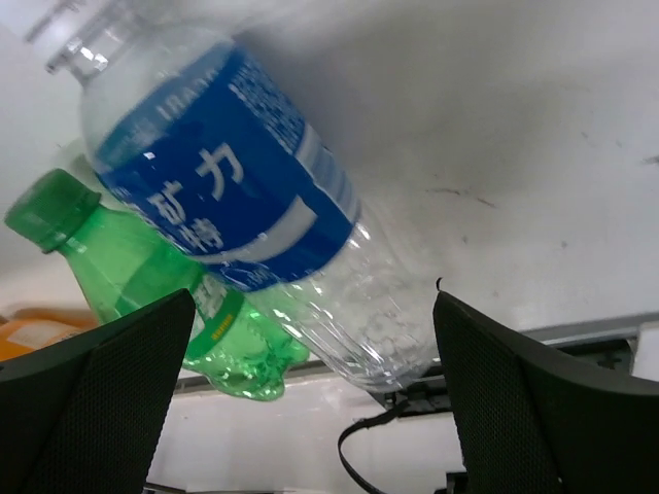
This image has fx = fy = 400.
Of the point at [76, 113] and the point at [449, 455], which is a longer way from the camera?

point at [449, 455]

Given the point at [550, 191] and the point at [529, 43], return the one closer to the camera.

point at [529, 43]

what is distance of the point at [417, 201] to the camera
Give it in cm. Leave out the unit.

19

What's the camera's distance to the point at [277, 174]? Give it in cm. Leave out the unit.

12

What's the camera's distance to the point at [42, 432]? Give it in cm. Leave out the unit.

7

